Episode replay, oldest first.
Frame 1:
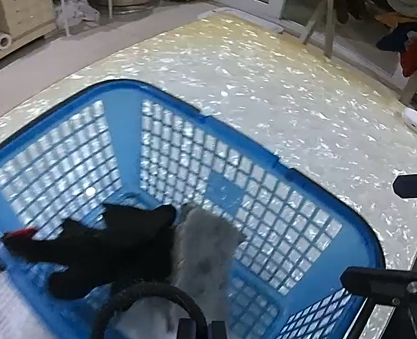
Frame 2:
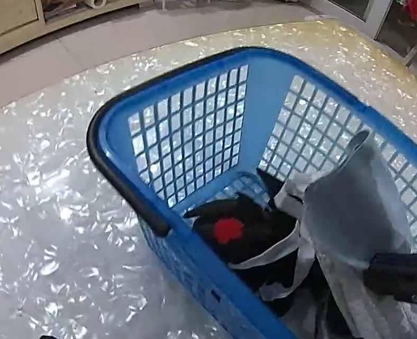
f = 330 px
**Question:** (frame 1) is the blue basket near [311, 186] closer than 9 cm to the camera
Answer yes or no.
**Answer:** no

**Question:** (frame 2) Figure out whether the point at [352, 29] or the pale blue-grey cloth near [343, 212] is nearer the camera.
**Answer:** the pale blue-grey cloth near [343, 212]

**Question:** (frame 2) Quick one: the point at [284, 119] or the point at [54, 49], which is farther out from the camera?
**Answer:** the point at [54, 49]

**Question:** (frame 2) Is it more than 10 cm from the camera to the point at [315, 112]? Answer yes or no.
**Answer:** yes

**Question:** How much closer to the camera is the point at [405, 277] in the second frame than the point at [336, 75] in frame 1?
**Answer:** 46.9 cm

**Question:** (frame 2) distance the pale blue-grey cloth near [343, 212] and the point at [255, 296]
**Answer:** 8.2 cm

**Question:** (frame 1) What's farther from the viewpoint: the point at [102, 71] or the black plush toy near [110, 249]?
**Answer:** the point at [102, 71]

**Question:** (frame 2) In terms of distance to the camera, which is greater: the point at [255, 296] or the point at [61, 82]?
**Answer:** the point at [61, 82]

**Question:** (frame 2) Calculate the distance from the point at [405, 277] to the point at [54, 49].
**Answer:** 157.5 cm

